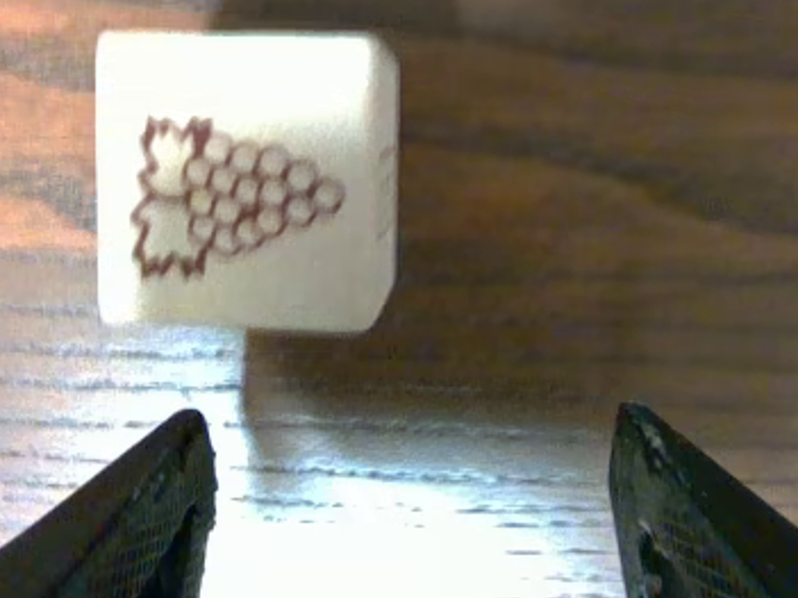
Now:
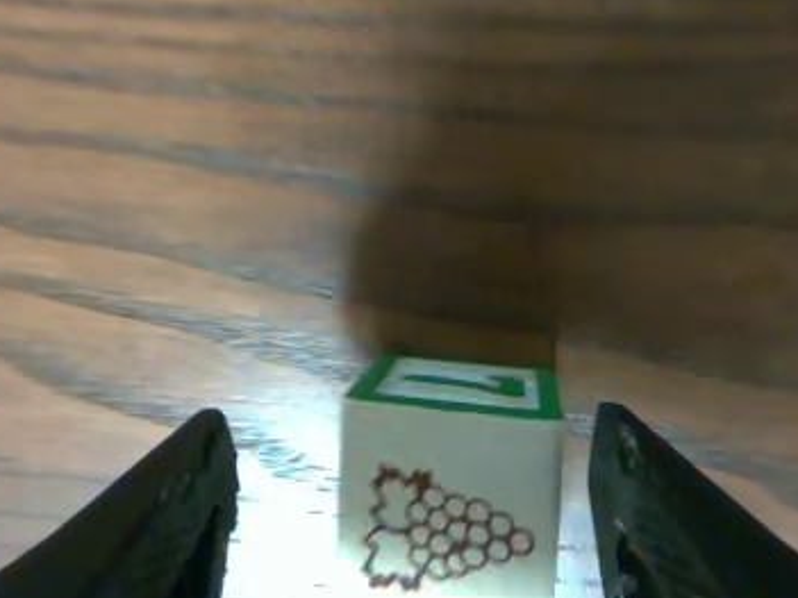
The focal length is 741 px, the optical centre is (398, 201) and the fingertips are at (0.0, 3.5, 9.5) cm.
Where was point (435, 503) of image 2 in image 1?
[218, 158]
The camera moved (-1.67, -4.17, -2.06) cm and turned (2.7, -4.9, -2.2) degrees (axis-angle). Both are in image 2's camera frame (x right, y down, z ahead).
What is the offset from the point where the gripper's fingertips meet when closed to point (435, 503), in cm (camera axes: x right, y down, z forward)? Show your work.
In image 1: (218, 158)
Lens distortion: small
Corrected for the turn = (218, 158) rotated by (-2.7, 4.9, 2.2) degrees = (285, 188)
Disparity in y = 188 - 503 = -315 px
Pixels from centre = 188 - 201 = -13 px
Depth = (focal length * move down - pixels from centre * move ahead) / disparity = (741 * (-4.17) - (-13) * (-2.06)) / (-315) = (-3089.97 - 26.78) / (-315) = -3116.75 / (-315) = 9.9 cm
Right of the camera = (x - centre x) * depth / focal length = (435 - 398) * 9.9 / 741 = 0.5 cm
Down from the camera = (y - centre y) * depth / focal length = (503 - 201) * 9.9 / 741 = 4.0 cm
Offset = (right, down, depth) - fingertips = (0.5, 4.0, 9.9) - (0.0, 3.5, 9.5) = (0.5, 0.5, 0.4) cm
Between the fingers? yes
